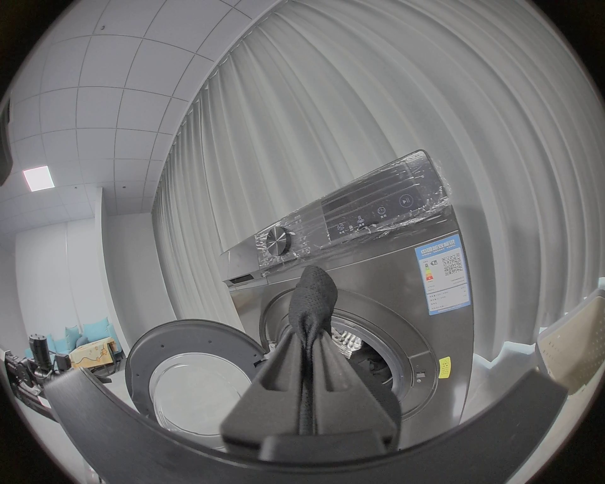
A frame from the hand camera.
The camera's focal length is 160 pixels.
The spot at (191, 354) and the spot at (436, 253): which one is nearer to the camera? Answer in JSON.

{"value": "spot at (436, 253)"}

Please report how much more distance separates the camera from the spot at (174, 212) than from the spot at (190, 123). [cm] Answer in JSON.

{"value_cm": 41.5}

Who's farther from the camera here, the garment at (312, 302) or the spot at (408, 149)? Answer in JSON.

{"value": "spot at (408, 149)"}

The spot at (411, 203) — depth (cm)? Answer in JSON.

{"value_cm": 19.2}

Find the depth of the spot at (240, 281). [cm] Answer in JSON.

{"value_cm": 44.3}

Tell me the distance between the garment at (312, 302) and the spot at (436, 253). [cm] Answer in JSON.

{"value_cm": 21.0}

